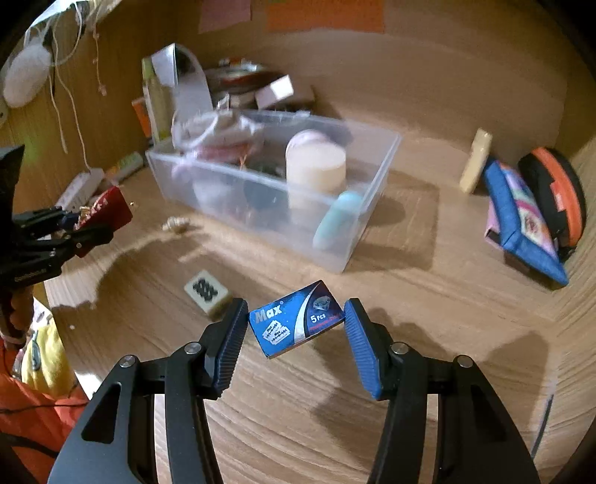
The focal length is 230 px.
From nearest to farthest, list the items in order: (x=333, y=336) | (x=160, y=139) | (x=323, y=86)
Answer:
(x=333, y=336)
(x=323, y=86)
(x=160, y=139)

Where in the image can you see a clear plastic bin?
(373, 194)

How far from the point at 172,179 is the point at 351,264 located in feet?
0.701

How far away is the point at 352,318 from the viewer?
0.334 feet

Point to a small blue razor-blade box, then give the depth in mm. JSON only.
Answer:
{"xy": [296, 320], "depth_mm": 114}

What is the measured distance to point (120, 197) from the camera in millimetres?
166

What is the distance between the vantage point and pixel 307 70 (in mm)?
307

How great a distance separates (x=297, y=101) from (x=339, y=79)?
3.20 inches

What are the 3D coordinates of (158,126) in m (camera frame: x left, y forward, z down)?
(0.259, 0.338, -0.230)

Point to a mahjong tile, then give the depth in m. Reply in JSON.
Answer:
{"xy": [207, 290], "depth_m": 0.164}

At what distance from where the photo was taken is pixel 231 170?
16.9 cm

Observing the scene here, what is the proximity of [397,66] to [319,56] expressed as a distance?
5.07 inches

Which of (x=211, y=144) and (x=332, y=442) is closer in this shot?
(x=332, y=442)

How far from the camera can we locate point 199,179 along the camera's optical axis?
202 mm

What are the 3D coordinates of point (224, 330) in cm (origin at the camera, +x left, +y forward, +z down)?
(2.8, 8.6, 3.3)

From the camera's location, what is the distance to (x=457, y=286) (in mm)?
171

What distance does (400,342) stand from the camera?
0.250ft

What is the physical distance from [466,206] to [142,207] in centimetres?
45.6

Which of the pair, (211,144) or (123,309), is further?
(211,144)

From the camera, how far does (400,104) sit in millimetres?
280
